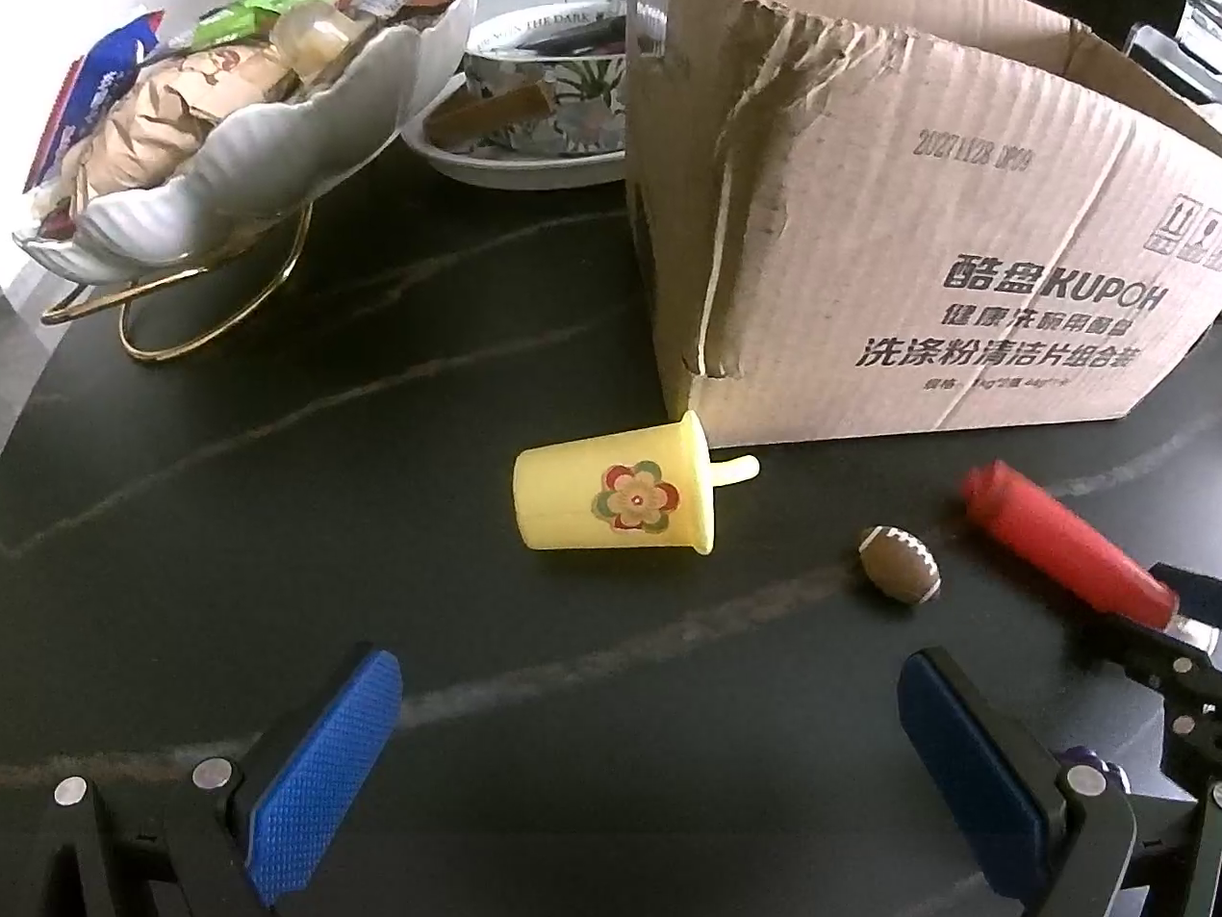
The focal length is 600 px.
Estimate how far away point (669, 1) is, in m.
0.12
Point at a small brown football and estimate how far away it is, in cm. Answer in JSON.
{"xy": [894, 558], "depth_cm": 17.5}
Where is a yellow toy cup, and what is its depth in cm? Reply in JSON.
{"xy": [632, 489], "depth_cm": 16.5}
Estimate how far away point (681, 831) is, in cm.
14.7
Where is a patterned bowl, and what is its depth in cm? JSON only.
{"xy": [584, 85], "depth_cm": 26.2}
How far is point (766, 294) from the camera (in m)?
0.14
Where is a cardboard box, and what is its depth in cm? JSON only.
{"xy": [910, 202], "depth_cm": 11.7}
